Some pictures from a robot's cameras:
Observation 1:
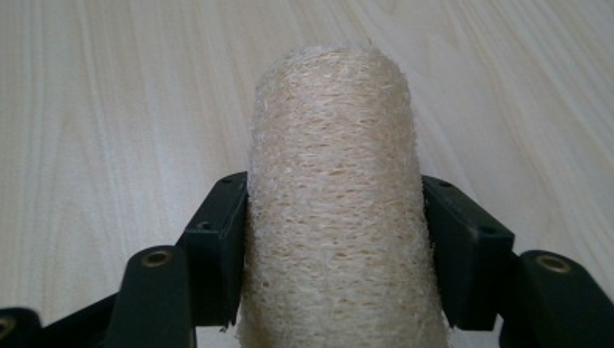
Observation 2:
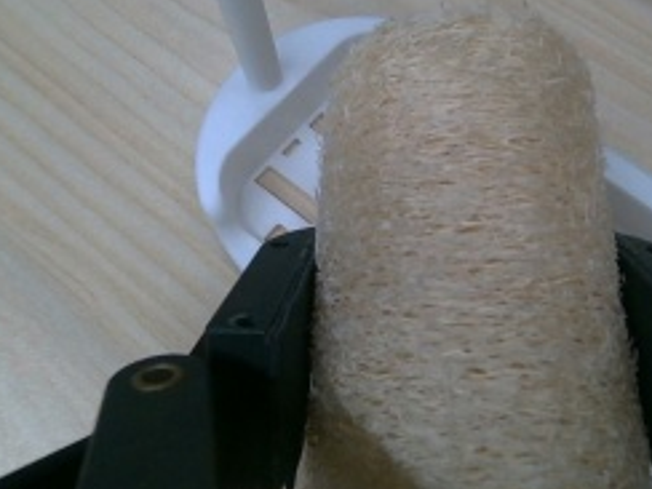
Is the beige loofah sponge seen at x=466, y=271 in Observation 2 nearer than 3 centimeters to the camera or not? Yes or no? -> No
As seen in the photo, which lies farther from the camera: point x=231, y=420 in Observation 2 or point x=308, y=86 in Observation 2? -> Point x=308, y=86 in Observation 2
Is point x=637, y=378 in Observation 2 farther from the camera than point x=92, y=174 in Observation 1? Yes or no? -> No
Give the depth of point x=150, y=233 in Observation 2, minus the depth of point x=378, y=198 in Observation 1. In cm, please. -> 6.9 centimeters
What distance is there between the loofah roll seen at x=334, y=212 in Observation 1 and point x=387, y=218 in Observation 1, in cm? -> ~1.0 centimeters
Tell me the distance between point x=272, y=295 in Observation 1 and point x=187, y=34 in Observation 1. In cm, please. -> ~15.2 centimeters
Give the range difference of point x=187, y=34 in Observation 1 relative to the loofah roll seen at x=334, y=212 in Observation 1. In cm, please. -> ~10.7 centimeters
